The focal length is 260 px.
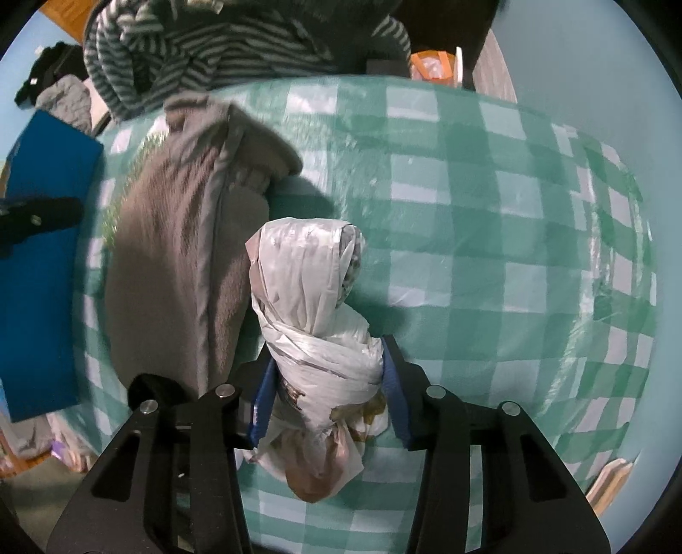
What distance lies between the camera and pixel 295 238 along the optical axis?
89 mm

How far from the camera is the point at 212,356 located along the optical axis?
12.4 centimetres

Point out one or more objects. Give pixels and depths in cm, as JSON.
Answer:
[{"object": "grey sock", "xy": [179, 255], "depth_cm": 11.4}, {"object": "checked tablecloth", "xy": [489, 238], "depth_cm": 13.3}]

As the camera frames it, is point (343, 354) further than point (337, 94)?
No

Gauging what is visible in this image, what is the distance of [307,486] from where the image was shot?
0.103 m

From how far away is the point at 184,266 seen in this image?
0.378ft

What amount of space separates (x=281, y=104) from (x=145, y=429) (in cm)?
19.9

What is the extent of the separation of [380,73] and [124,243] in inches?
11.43

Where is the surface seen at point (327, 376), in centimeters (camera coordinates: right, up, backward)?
(-0.1, -3.9, -9.6)

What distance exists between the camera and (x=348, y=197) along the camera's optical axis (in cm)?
14.6

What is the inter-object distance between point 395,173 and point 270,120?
94 millimetres

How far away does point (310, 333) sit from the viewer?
98 millimetres

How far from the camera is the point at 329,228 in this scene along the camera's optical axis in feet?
0.287

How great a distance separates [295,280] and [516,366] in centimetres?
14.0

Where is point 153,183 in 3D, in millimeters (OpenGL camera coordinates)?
(-90, 47, -106)

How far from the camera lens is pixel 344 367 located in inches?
3.76

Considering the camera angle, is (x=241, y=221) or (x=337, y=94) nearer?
(x=241, y=221)

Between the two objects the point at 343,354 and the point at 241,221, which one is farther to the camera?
the point at 241,221
